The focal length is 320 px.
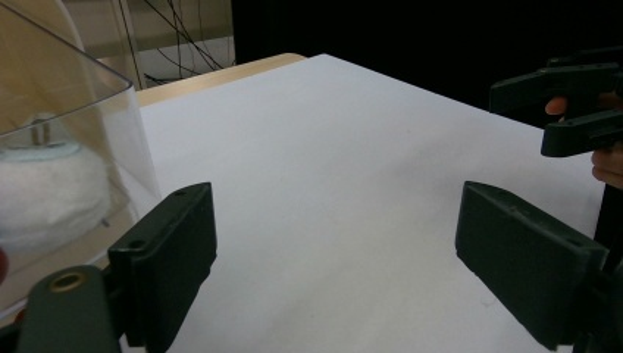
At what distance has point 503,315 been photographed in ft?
0.775

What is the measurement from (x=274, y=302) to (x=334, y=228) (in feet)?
0.291

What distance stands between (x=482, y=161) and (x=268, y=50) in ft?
4.038

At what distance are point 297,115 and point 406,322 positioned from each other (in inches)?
12.26

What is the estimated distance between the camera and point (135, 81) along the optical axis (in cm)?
170.5

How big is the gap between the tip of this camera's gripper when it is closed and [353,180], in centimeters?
24.1

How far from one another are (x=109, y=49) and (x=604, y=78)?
6.121 ft

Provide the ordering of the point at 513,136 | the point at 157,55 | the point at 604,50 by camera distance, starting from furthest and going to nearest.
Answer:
the point at 157,55 → the point at 513,136 → the point at 604,50

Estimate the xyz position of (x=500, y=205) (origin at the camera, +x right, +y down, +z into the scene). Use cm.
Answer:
(4.7, 0.7, 7.9)

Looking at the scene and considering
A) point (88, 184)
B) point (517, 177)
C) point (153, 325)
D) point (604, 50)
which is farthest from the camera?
point (517, 177)

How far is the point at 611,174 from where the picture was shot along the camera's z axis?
267 millimetres

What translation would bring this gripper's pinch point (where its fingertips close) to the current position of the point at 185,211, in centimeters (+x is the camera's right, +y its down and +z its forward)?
(-4.1, 0.1, -3.5)

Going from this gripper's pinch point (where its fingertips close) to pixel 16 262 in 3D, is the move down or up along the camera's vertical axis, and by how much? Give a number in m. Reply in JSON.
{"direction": "down", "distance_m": 0.019}

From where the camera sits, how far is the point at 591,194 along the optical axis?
360 millimetres

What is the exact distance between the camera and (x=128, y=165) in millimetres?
121

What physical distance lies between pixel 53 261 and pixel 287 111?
1.253 feet

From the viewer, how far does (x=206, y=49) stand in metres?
1.936

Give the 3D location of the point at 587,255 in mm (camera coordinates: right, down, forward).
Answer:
(52, 15, 60)

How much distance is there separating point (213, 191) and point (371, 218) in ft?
0.516

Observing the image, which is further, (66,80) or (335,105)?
(335,105)

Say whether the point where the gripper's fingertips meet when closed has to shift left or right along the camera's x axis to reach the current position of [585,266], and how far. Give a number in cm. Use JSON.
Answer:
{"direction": "right", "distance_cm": 4.3}

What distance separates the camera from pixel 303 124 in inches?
17.22

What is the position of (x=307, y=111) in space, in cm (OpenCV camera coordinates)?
(-0.6, -9.7, 46.9)

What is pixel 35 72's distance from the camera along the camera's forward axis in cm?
19.1

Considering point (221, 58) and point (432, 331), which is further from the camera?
point (221, 58)

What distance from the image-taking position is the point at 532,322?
7.1 cm

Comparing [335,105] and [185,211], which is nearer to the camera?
[185,211]
